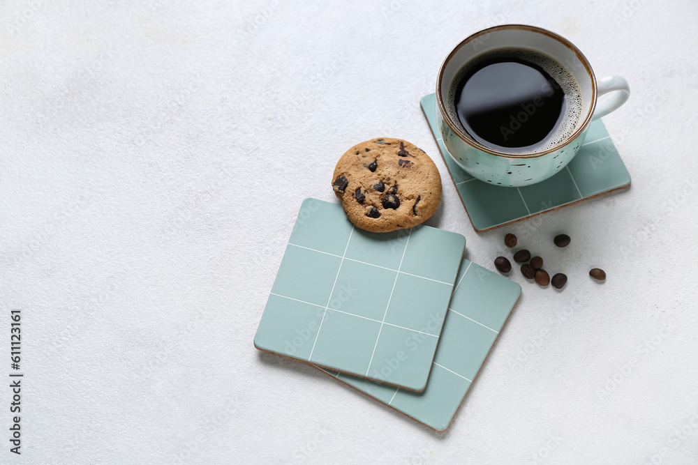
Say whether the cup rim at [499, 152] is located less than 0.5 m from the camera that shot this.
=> Yes.
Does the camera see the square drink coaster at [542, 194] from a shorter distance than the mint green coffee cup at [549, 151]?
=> No.
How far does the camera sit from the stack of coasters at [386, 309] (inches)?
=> The depth is 16.4 in.
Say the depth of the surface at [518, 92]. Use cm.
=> Somewhere near 38.9 cm.
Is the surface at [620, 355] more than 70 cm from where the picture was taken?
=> No.
